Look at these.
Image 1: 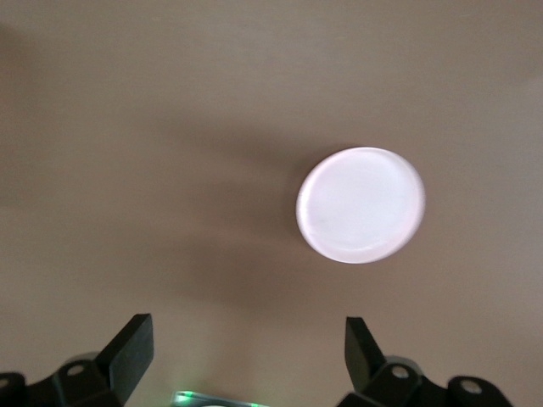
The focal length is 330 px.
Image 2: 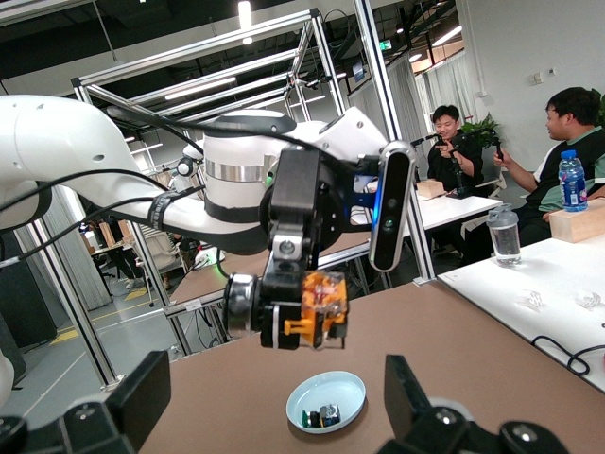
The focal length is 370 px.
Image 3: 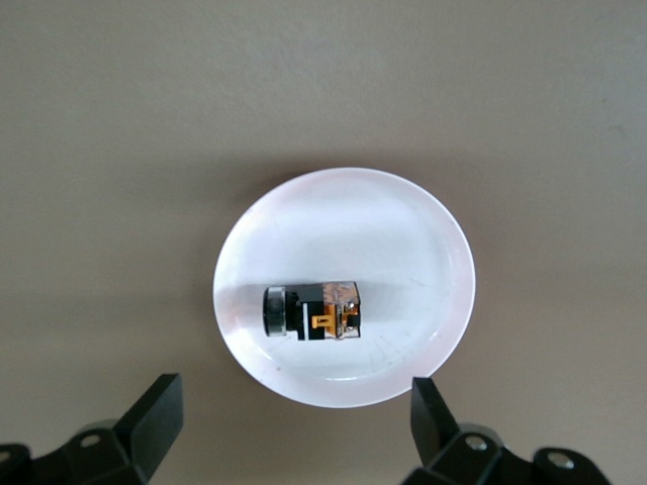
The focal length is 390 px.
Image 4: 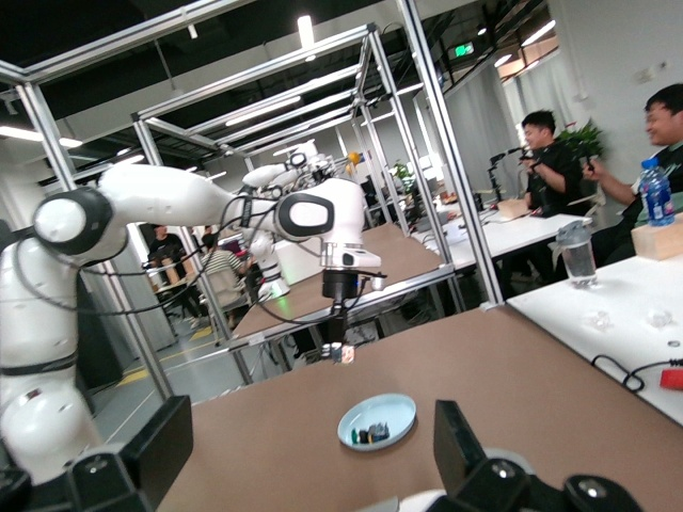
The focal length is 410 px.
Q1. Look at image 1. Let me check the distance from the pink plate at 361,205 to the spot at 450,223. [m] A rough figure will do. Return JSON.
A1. {"result_m": 0.15}

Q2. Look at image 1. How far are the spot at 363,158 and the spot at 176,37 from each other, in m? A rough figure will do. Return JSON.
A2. {"result_m": 0.30}

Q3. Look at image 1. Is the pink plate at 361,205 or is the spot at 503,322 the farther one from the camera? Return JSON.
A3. {"result": "spot at 503,322"}

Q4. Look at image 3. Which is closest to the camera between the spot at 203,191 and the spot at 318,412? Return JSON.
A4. {"result": "spot at 203,191"}

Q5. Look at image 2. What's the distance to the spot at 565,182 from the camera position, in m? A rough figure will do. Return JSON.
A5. {"result_m": 1.26}

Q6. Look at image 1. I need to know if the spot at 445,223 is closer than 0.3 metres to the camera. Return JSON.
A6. {"result": false}

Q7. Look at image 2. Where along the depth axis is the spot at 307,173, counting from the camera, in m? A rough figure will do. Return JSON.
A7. {"result_m": 0.31}

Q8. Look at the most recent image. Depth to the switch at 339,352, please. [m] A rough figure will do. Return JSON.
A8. {"result_m": 0.73}

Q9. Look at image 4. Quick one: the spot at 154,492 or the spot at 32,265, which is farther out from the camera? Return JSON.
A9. {"result": "spot at 32,265"}

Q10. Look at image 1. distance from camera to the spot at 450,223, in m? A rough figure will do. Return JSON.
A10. {"result_m": 0.52}

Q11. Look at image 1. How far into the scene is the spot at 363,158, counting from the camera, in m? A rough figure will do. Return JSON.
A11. {"result_m": 0.48}

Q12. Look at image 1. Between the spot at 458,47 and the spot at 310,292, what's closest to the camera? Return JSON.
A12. {"result": "spot at 458,47"}

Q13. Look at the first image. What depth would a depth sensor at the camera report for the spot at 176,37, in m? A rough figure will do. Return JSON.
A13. {"result_m": 0.43}

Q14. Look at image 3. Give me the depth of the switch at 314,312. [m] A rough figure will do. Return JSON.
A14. {"result_m": 0.26}

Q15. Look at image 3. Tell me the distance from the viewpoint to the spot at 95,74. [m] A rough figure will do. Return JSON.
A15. {"result_m": 0.24}

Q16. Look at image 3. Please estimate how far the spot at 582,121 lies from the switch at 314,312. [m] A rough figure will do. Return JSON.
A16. {"result_m": 0.23}

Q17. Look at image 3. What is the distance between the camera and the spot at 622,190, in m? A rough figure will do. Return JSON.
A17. {"result_m": 0.28}

